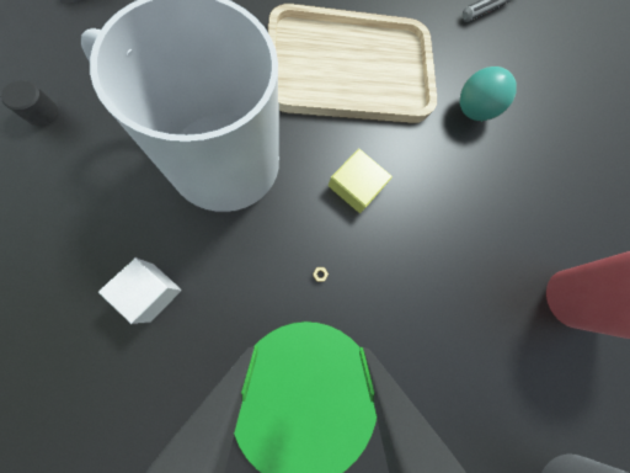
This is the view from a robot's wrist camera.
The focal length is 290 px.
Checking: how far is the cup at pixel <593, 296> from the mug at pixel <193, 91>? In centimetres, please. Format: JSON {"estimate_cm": 32}
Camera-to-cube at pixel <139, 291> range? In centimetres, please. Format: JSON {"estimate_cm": 18}
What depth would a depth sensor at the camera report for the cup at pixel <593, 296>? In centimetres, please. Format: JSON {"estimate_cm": 20}
